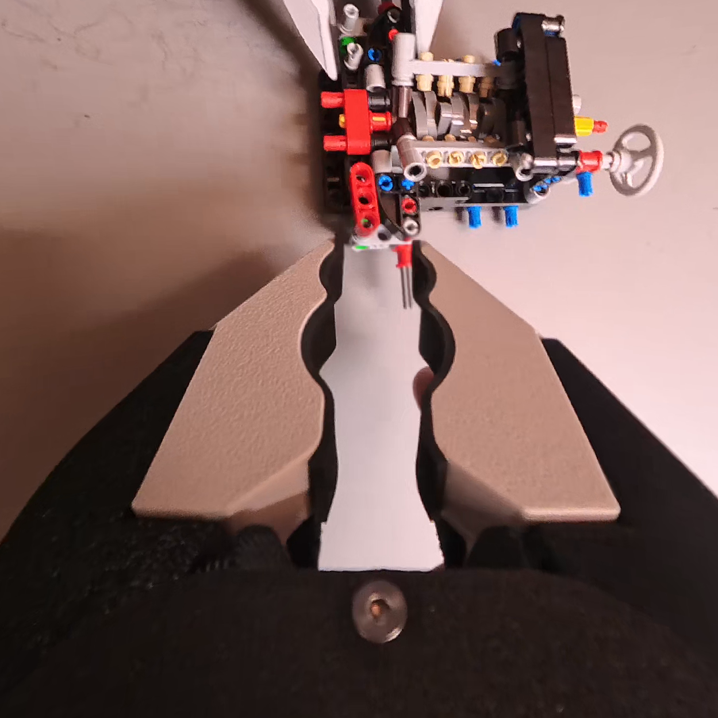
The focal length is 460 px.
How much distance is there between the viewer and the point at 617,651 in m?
0.051

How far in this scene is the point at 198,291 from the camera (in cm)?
17.5

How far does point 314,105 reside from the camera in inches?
6.89

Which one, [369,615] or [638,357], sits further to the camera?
[638,357]

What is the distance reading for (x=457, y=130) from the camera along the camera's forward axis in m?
0.151

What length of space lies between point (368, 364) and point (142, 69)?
0.471 feet

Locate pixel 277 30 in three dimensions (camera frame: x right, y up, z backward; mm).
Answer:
(-33, 134, -171)

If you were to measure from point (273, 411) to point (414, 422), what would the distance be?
0.373 ft

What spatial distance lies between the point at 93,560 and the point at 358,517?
0.132 metres

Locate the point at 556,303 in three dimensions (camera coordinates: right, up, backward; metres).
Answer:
(0.084, 0.025, -0.191)

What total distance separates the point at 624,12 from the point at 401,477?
23.0 cm

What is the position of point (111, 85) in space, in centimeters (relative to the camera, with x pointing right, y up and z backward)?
(-9.4, 10.5, -16.6)

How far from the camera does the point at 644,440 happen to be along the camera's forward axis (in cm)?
7.4

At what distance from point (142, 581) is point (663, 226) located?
227 mm

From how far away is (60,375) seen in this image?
0.565 feet

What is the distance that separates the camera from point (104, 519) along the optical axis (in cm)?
6.8

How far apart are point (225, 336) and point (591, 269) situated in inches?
6.45

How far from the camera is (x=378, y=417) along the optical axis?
0.186m

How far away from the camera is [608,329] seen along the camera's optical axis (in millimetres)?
194
